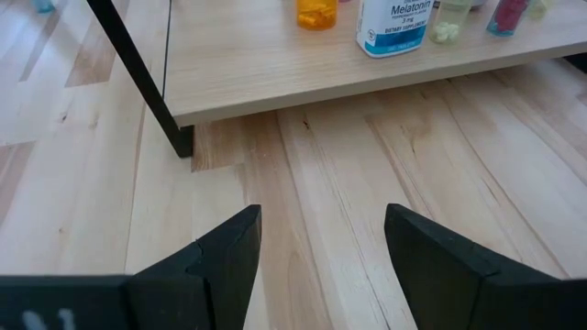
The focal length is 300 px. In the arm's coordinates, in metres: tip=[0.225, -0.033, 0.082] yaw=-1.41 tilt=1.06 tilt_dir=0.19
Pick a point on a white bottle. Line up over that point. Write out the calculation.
White bottle: pixel (392, 22)
Spot straight below the gripper: (327, 297)
Error right in the image ≈ 0.055 m
Error up in the image ≈ 0.164 m
Image right, in the arm's axes = (cos(yaw), sin(yaw)) = (cos(-1.41), sin(-1.41)) = (0.160, -0.987)
Image up, in the arm's axes = (-sin(yaw), cos(yaw)) = (0.987, 0.160)
Move = error right × image right + error up × image up = 0.055 × (0.160, -0.987) + 0.164 × (0.987, 0.160) = (0.171, -0.028) m
New position = tip + move = (0.225, -0.033) + (0.171, -0.028) = (0.396, -0.061) m
Distance to move = √(0.171² + (-0.028)²) = 0.173 m
Lined up before moving (within 0.02 m)? 0.173 ≥ 0.02, so no
